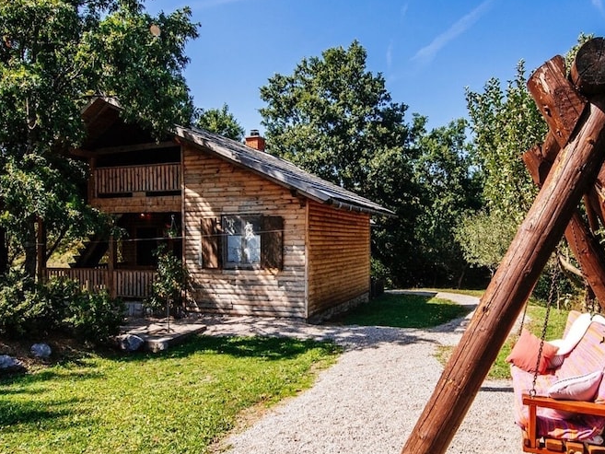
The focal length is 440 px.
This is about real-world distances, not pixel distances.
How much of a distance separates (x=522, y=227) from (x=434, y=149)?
24.2 meters

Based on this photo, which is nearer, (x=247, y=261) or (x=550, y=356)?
(x=550, y=356)

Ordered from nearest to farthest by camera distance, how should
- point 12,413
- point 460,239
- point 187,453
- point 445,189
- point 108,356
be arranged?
1. point 187,453
2. point 12,413
3. point 108,356
4. point 460,239
5. point 445,189

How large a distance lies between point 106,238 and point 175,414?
8.78 m

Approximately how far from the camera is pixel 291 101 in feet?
93.6

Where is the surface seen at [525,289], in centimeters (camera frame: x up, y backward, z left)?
(-39, -260, -139)

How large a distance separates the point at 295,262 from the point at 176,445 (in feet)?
23.6

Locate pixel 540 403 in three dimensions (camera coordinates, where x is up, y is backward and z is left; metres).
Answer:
(-1.36, -3.18, -1.83)

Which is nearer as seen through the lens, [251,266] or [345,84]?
[251,266]

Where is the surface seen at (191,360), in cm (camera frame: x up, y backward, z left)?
(-243, -815, 195)

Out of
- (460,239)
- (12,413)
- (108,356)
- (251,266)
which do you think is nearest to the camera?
(12,413)

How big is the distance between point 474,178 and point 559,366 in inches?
868

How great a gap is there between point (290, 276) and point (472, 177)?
57.5ft

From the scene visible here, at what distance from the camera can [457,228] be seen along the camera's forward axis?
21.1 metres

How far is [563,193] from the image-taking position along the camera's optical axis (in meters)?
2.54

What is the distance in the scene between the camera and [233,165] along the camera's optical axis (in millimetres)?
12483

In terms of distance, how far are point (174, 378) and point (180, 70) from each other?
9.17 metres

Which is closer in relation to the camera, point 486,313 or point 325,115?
point 486,313

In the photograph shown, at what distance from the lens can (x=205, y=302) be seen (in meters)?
12.7

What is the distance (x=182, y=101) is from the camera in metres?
11.5

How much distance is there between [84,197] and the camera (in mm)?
14355

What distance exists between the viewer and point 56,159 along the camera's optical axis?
38.6ft

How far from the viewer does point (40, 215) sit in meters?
9.23
